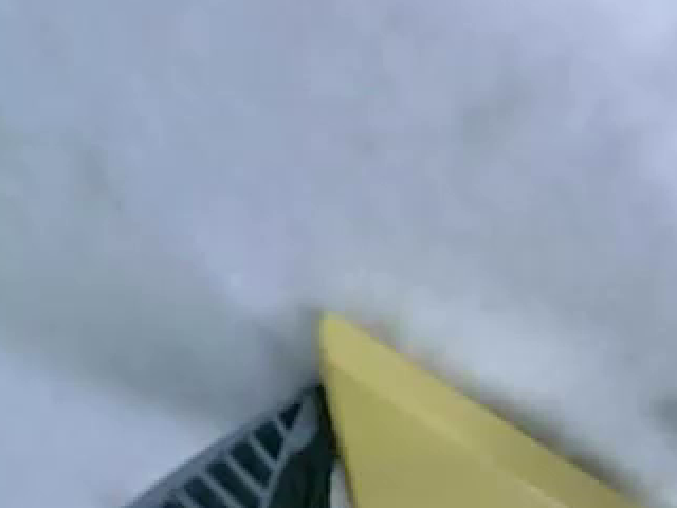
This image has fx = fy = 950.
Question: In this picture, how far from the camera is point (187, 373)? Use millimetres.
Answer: around 113 millimeters

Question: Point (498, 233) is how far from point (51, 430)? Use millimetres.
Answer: around 60 millimeters

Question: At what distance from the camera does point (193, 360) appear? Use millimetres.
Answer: around 112 millimeters

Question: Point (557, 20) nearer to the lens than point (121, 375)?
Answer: yep

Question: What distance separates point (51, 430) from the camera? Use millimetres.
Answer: around 119 millimeters

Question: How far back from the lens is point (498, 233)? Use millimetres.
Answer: around 102 millimeters

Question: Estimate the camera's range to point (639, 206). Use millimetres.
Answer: around 99 millimeters

